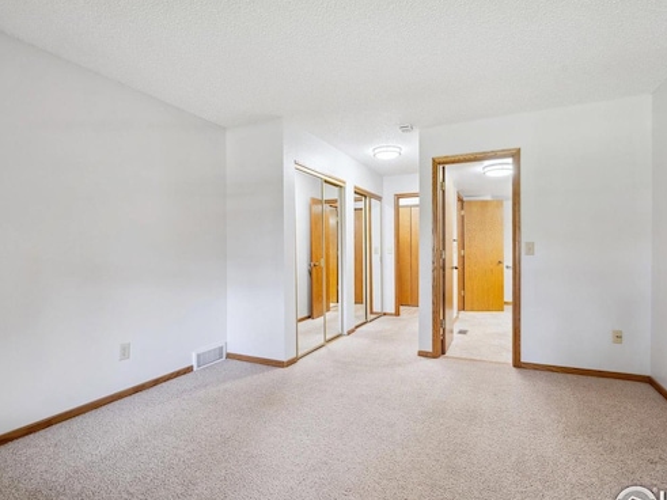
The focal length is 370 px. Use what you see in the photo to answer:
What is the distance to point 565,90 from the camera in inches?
115

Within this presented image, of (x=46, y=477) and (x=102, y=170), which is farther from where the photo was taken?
(x=102, y=170)

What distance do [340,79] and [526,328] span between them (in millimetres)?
2694

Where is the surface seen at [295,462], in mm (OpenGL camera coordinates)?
(-197, -1125, -1903)

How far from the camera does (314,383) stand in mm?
3083

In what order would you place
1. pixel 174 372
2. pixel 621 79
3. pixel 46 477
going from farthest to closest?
pixel 174 372 > pixel 621 79 > pixel 46 477

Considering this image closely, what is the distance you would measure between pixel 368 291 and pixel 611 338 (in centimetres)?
321

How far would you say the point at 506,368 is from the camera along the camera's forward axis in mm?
3333

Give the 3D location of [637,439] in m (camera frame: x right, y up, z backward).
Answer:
(1.78, -1.11, -2.04)

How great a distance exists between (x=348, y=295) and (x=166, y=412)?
2770 millimetres

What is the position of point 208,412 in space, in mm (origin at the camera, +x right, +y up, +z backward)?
(-872, -1146, -2571)

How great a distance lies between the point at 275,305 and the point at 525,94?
9.35 feet

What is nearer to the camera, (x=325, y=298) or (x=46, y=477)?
(x=46, y=477)

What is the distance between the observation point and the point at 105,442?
218cm

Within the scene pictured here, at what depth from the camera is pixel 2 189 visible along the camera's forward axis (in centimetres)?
223

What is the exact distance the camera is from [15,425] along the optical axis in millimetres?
2231

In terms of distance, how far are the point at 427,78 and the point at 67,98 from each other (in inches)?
97.9

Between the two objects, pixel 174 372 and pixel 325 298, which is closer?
pixel 174 372

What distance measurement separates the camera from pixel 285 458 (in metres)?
1.95

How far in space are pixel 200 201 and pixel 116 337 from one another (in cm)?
141

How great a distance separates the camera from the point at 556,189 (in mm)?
3236

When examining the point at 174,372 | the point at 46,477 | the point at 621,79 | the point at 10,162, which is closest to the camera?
the point at 46,477

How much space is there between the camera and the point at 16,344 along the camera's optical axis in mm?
2260
